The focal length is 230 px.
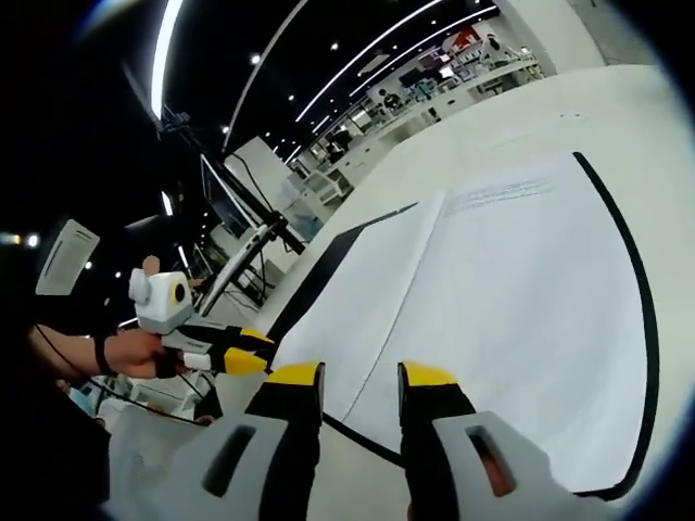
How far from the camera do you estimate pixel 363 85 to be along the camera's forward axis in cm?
451.9

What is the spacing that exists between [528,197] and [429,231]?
12.0 centimetres

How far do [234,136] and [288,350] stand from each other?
4958mm

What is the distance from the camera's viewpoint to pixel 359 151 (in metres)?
2.554

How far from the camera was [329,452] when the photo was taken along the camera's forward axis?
0.441ft

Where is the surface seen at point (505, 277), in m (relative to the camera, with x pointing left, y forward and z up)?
(-0.105, 0.137, -0.008)

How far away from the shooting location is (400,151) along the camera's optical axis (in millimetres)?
811

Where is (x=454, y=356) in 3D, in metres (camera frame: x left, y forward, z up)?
(-0.061, 0.126, -0.057)

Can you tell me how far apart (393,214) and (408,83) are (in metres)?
5.697

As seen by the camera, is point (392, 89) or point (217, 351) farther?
point (392, 89)

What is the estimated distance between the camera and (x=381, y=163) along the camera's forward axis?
84.9 centimetres

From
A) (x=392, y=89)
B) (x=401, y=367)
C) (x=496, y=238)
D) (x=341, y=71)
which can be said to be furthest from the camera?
(x=392, y=89)

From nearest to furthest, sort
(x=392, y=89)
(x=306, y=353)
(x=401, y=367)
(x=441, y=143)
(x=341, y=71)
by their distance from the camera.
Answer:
(x=401, y=367) → (x=306, y=353) → (x=441, y=143) → (x=341, y=71) → (x=392, y=89)

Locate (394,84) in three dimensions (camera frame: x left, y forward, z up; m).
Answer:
(-0.940, 4.271, 4.445)

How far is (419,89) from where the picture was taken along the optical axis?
4.057m

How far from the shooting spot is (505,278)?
137mm

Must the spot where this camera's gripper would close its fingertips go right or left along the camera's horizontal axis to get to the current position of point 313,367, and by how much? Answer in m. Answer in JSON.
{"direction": "left", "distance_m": 0.024}

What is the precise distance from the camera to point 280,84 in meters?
3.155

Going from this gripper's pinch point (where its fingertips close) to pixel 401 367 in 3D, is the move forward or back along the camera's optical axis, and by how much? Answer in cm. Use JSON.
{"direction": "back", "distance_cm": 2.6}

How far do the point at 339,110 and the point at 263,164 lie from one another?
8.005 feet

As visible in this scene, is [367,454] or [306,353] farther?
[306,353]

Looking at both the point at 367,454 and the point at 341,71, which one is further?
the point at 341,71

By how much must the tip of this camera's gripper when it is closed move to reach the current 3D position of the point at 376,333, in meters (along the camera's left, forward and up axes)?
(-0.013, 0.068, 0.002)

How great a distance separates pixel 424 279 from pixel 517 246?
0.088 m

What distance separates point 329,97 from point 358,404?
624.7 centimetres

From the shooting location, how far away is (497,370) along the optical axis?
0.098 metres

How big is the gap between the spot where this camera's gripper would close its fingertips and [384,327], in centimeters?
7.0
